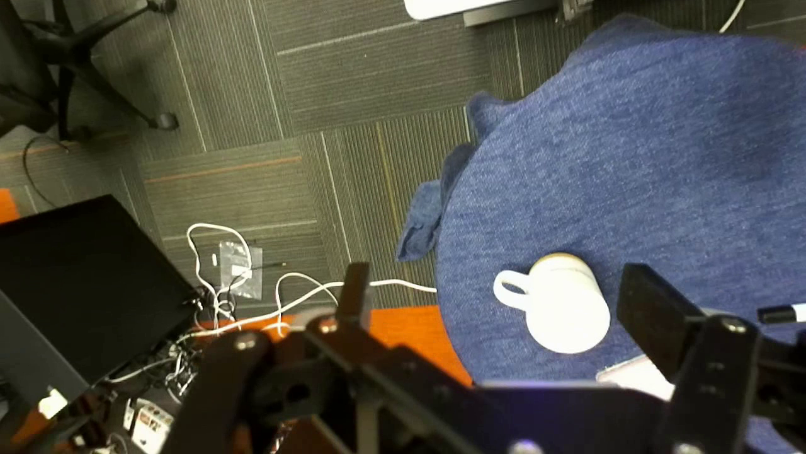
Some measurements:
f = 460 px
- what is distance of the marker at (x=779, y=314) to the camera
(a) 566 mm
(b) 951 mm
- a
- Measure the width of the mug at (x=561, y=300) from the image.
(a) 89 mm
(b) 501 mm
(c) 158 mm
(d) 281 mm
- a
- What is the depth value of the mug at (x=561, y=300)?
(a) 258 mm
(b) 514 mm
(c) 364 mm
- b
